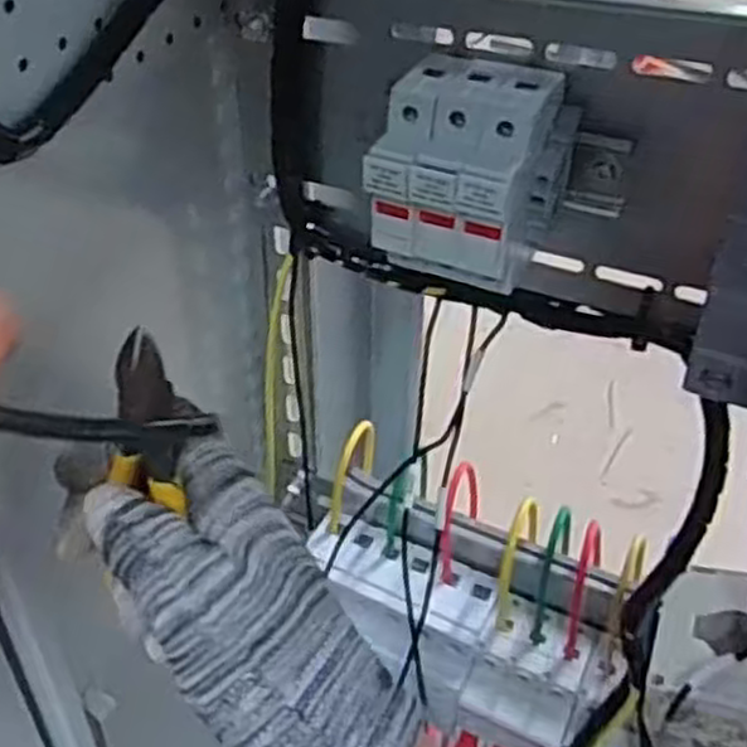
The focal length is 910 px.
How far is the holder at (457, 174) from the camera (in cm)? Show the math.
Opposite edges: (494, 60), (434, 273)
Real size ≈ 8.3 cm
Size in the image = √((494 - 434)² + (273 - 60)²) = 221 px
Depth = focal length × real size / size in the image = 910 × 8.3 / 221 = 34.2 cm
